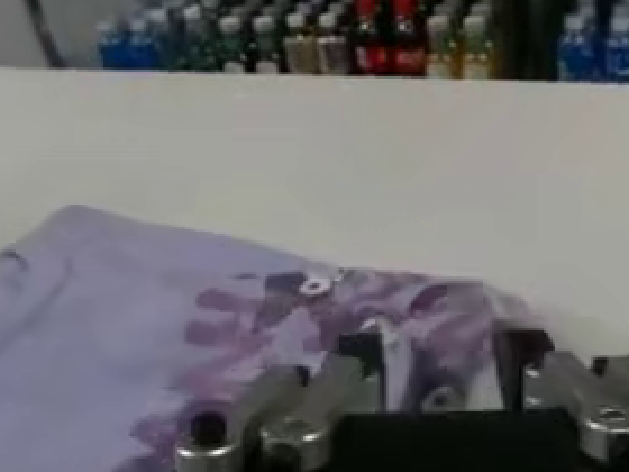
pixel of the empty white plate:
not in frame
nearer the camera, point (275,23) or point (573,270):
point (573,270)
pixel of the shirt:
(21,374)
